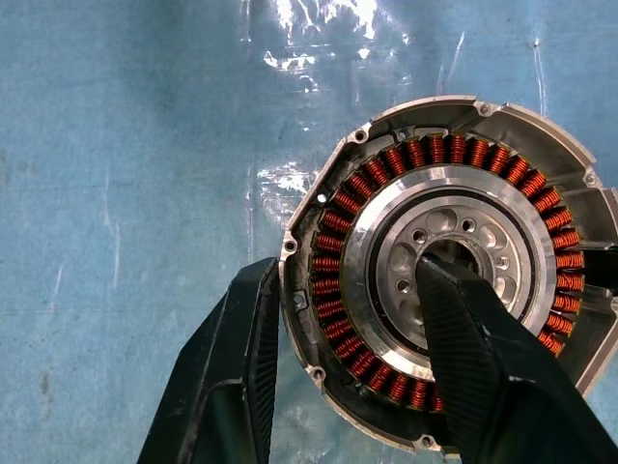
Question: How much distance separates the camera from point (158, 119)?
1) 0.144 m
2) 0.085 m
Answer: 1

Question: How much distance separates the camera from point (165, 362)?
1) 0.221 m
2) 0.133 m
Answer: 2

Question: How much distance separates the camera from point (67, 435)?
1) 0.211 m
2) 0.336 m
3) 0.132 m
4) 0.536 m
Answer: 3

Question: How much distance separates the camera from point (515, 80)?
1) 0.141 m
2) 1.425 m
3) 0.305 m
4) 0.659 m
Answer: 1

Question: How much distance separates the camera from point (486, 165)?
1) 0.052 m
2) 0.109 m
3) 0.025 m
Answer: 2

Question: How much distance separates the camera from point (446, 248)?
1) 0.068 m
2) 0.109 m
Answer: 2

